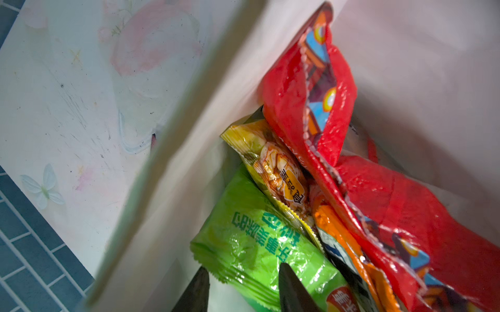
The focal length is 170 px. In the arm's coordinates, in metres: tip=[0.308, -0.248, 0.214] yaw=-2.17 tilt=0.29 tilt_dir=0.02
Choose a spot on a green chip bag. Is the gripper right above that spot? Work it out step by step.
Green chip bag: at (242, 244)
Going straight down, the gripper lands at: (243, 264)
Offset right in the image ≈ -0.001 m
Offset up in the image ≈ 0.009 m
Image right, in the arm's axes = (cos(yaw), sin(yaw)) = (cos(-2.17), sin(-2.17)) = (-0.564, -0.826)
Image up, in the arm's axes = (-sin(yaw), cos(yaw)) = (0.826, -0.564)
Move = offset right * image right + offset up * image up = -0.001 * (-0.564, -0.826) + 0.009 * (0.826, -0.564) = (0.008, -0.004) m
Target = tip + move = (0.308, -0.248) + (0.008, -0.004) = (0.316, -0.252) m
Distance to move = sqrt(0.008^2 + (-0.004)^2) = 0.009 m
Lined up (within 0.02 m)? 0.009 < 0.02, so yes
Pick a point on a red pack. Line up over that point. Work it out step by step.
Red pack: at (427, 252)
Going straight down, the gripper lands at: (243, 264)
Offset right in the image ≈ 0.098 m
Offset up in the image ≈ 0.010 m
Image right, in the arm's axes = (cos(yaw), sin(yaw)) = (cos(-2.17), sin(-2.17)) = (-0.564, -0.826)
Image up, in the arm's axes = (-sin(yaw), cos(yaw)) = (0.826, -0.564)
Move = offset right * image right + offset up * image up = 0.098 * (-0.564, -0.826) + 0.010 * (0.826, -0.564) = (-0.047, -0.087) m
Target = tip + move = (0.308, -0.248) + (-0.047, -0.087) = (0.261, -0.335) m
Distance to move = sqrt((-0.047)^2 + (-0.087)^2) = 0.099 m
Lined up already (within 0.02 m)? 0.099 >= 0.02, so no
